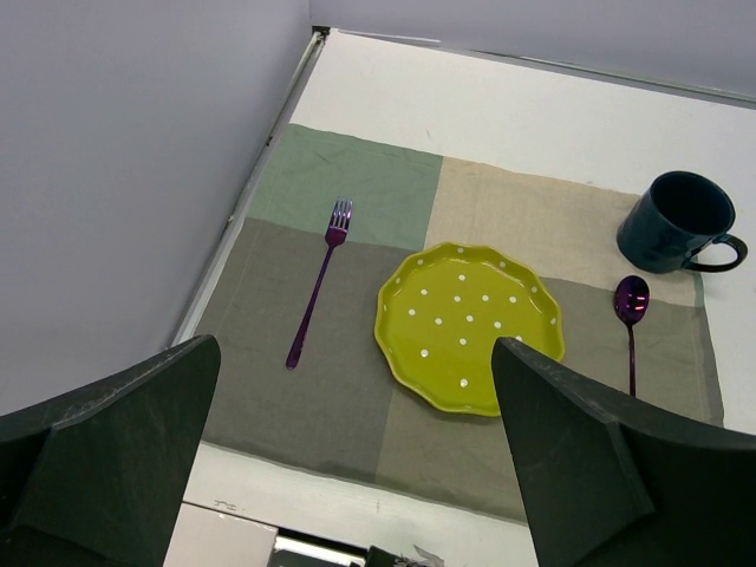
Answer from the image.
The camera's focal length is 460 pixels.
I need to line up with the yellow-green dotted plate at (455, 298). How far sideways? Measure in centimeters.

9.3 cm right

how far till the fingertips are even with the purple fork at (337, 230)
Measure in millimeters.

roughly 318 mm

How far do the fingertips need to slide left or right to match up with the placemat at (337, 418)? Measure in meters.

0.029 m left

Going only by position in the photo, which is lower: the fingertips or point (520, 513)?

point (520, 513)

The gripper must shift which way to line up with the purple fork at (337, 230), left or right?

left

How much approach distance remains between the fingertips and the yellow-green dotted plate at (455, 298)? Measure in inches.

roughly 9.1 in

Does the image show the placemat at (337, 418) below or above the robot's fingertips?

below

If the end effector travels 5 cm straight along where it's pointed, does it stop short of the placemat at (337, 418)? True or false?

true

